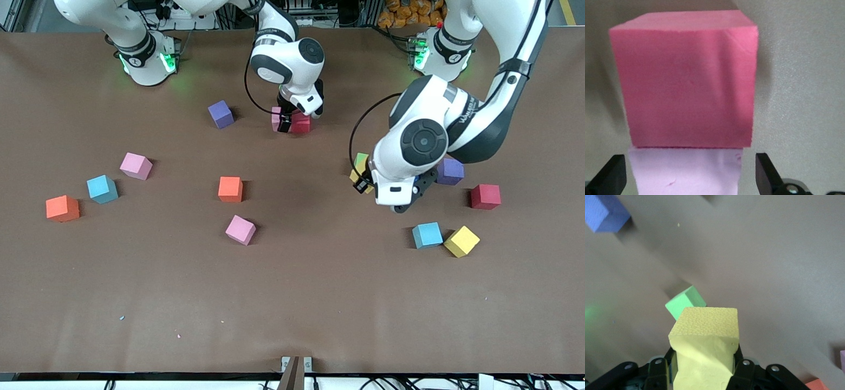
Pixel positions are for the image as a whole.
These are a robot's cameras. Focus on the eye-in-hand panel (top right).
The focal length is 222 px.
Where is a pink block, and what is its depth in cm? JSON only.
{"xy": [690, 87], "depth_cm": 9.8}
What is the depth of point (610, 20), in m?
0.147
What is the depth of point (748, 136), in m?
0.107
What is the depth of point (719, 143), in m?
0.109
